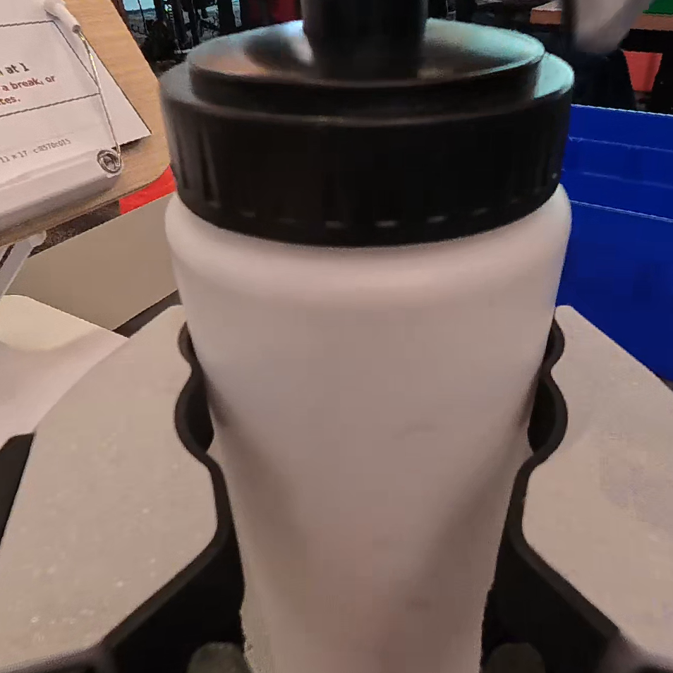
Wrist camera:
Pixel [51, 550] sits 2.8 inches from the camera.
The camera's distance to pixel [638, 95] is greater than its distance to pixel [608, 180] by 91.7 inches.
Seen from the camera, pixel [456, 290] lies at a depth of 3.0 inches.
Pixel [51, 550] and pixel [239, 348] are 1.4 inches apart.
